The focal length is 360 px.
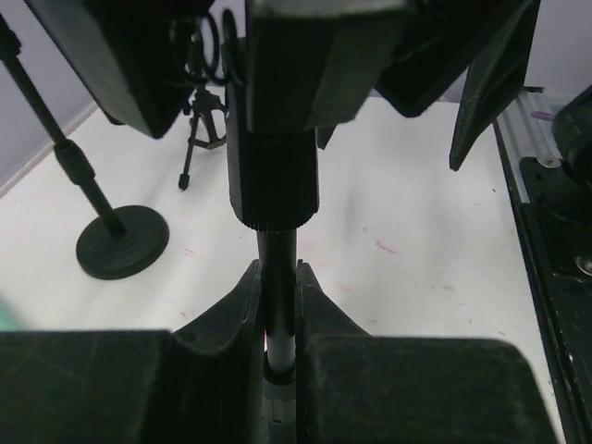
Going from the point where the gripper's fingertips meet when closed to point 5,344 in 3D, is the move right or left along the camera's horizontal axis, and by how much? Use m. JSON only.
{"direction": "left", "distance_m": 0.021}

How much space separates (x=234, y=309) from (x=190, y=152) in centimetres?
44.5

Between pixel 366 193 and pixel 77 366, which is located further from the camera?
pixel 366 193

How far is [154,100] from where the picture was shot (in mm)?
62

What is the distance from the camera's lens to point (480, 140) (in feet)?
1.828

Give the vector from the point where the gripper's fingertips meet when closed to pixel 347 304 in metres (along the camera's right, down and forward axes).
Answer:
(0.058, 0.064, 0.233)

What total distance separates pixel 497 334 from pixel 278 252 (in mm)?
331

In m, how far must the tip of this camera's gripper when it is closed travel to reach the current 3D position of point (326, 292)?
0.252

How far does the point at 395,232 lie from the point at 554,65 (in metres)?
0.445

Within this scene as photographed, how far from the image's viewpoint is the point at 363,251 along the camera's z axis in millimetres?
427

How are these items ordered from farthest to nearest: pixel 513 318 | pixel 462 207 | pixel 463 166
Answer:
1. pixel 463 166
2. pixel 462 207
3. pixel 513 318

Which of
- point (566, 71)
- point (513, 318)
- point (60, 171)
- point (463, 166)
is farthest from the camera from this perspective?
point (566, 71)

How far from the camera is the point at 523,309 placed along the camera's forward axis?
368mm

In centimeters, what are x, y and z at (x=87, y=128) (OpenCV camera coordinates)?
(-37.3, -17.4, 63.4)

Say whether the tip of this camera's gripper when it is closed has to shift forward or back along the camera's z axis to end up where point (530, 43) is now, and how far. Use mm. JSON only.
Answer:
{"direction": "forward", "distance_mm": 55}

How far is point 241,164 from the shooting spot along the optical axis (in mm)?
88

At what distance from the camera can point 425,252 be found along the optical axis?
1.385 ft

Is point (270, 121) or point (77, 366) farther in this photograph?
point (270, 121)

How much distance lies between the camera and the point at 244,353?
0.078 meters

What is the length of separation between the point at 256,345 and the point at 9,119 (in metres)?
0.650

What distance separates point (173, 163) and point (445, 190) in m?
0.399

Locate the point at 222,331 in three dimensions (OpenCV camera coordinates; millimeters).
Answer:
(-17, 23, 80)

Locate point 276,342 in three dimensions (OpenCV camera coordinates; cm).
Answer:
(-0.8, 4.1, 12.7)

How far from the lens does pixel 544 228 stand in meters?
0.430

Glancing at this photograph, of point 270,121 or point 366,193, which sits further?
point 366,193

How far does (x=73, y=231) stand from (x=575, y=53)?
31.68 inches

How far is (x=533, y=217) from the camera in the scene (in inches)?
17.70
